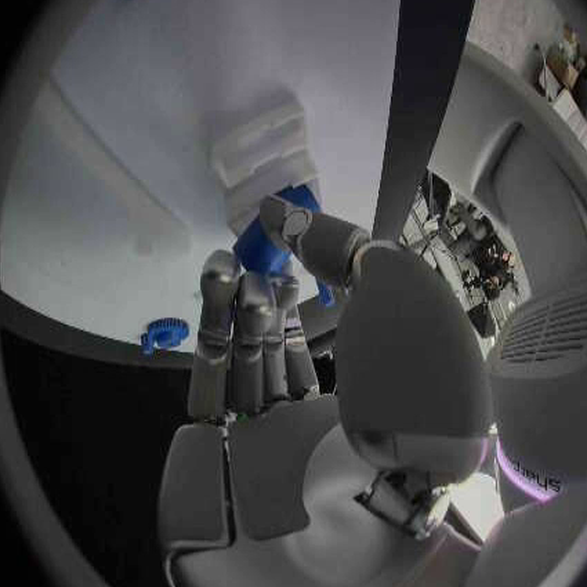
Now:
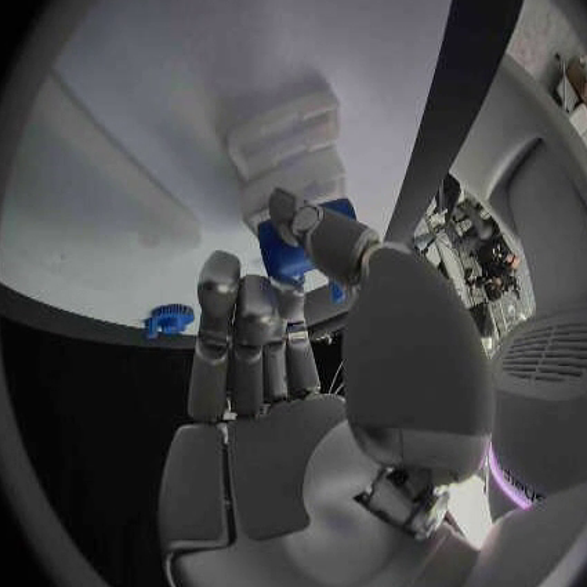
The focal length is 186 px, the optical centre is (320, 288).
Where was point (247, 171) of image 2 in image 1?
[229, 180]
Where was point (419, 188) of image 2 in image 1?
[398, 187]
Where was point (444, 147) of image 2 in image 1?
[417, 143]
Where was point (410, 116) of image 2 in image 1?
[378, 116]
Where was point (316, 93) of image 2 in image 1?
[288, 102]
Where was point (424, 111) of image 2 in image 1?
[392, 110]
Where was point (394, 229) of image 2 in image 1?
[381, 228]
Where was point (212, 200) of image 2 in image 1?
[199, 209]
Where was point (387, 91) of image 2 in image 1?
[352, 95]
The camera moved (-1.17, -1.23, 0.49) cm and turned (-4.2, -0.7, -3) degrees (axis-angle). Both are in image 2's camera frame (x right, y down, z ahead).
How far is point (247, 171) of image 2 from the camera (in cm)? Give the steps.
Match in image 1: (229, 180)
Lens distortion: too large to triangulate
Depth ≈ 8.8 cm
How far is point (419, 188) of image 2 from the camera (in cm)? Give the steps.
Match in image 1: (398, 187)
Lens distortion: too large to triangulate
Depth ≈ 17.2 cm
